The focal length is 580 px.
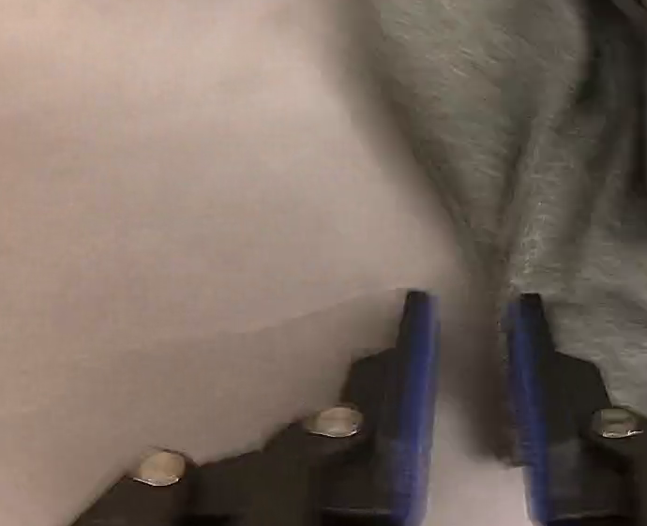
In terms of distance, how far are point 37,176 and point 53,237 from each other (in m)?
0.018

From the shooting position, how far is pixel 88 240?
147 mm

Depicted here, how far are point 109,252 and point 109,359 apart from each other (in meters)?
0.027

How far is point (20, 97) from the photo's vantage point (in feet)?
0.492

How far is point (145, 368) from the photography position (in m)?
0.144

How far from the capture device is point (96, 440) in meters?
0.137

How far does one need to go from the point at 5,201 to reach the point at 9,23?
0.188 ft

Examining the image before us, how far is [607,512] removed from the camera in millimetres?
67

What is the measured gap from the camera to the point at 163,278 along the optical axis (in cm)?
15.0

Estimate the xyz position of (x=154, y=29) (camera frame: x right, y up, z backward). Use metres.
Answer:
(-0.054, 0.067, -0.162)

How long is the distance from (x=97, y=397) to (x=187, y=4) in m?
0.116

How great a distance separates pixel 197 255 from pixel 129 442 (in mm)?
52

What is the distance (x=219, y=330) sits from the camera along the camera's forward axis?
14.9 centimetres

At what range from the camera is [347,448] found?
8.2 cm

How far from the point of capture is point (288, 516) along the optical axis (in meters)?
0.071

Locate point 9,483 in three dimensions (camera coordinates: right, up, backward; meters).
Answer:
(-0.084, -0.059, -0.128)

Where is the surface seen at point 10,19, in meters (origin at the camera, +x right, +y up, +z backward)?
(-0.104, 0.069, -0.154)

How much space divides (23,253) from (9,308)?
0.049 ft
